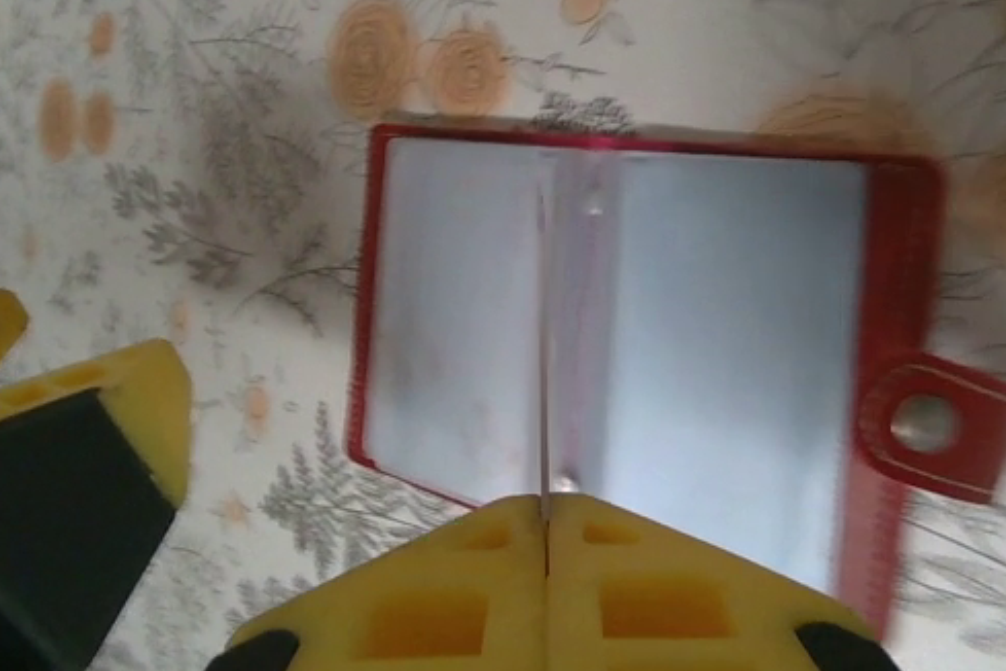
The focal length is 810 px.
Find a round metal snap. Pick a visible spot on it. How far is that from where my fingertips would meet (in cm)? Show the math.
Where the fingertips would meet: pixel (545, 534), depth ≈ 9.3 cm
Round metal snap: pixel (924, 425), depth ≈ 13.1 cm
Forward = object depth - fingertip depth = 13.1 - 9.3 = 3.8 cm
Right of the fingertips ≈ 6.3 cm
Down from the fingertips ≈ -0.3 cm
Total distance = sqrt(forward^2 + right^2 + down^2) = sqrt(3.8^2 + 6.3^2 + (-0.3)^2) = 7.4 cm
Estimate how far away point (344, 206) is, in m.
0.260
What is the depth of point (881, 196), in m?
0.163
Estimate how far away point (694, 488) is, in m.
0.188
